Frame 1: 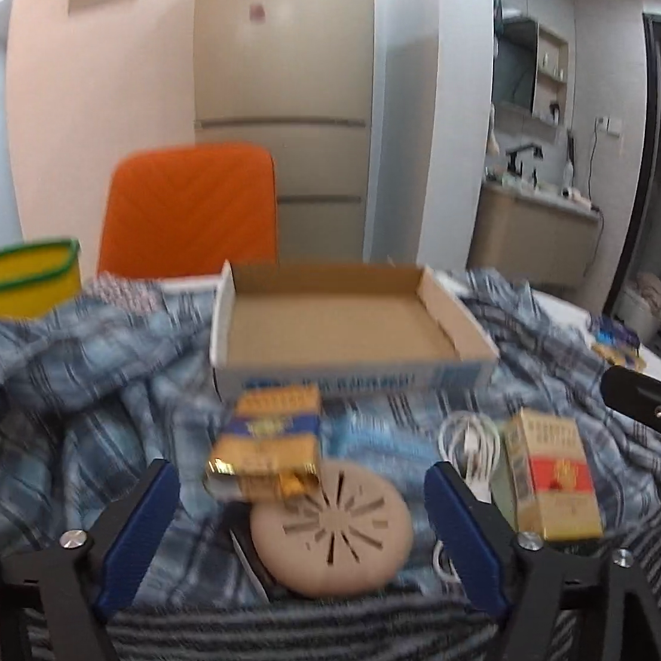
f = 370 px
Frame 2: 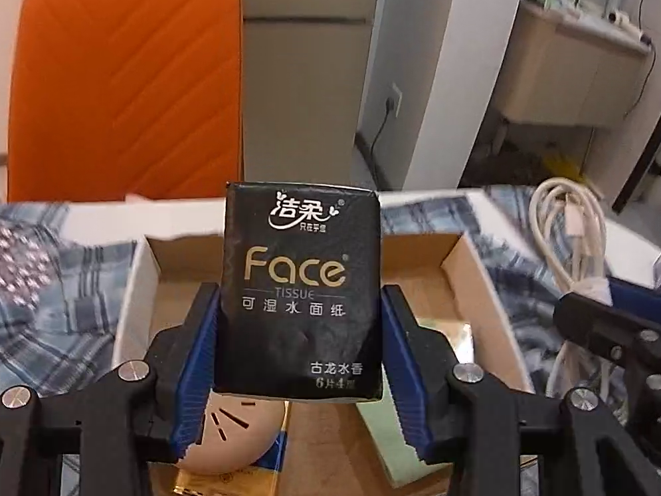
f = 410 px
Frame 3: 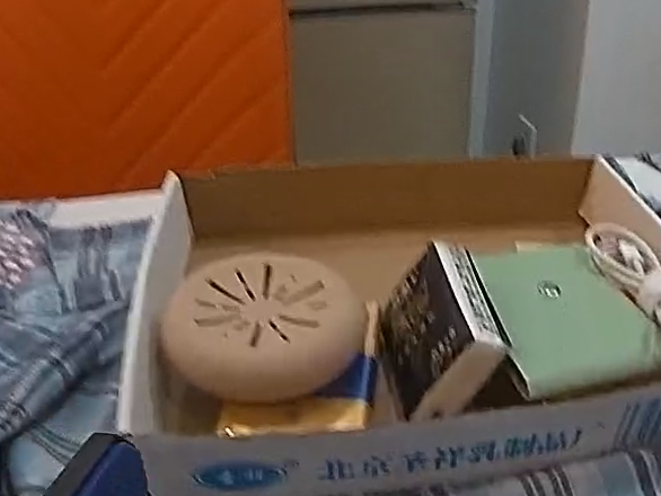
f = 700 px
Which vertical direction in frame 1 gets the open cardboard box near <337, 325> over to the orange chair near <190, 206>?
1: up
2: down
1
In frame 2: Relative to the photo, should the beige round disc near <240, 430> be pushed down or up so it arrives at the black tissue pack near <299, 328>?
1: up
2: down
1
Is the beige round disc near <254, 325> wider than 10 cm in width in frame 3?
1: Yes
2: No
2
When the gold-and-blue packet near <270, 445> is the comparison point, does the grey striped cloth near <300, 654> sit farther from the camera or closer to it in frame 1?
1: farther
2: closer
2
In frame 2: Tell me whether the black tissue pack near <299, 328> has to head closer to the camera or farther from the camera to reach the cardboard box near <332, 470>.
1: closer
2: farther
2
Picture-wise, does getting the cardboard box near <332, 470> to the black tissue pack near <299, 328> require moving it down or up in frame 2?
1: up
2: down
1
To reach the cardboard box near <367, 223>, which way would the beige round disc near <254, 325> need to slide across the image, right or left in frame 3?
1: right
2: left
1
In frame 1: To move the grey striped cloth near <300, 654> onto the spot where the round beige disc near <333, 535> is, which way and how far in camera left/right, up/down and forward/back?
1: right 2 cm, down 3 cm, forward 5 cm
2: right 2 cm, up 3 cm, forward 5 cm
2
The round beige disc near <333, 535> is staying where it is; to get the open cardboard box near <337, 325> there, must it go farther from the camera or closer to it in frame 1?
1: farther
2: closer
2
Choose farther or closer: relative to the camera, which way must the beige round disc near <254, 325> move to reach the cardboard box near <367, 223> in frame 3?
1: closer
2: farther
2
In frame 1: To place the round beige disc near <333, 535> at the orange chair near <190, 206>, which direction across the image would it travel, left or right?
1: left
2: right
1
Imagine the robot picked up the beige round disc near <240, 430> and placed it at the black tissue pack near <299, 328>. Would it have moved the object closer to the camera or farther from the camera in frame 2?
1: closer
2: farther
1
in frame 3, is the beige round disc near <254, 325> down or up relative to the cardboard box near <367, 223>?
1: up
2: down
2
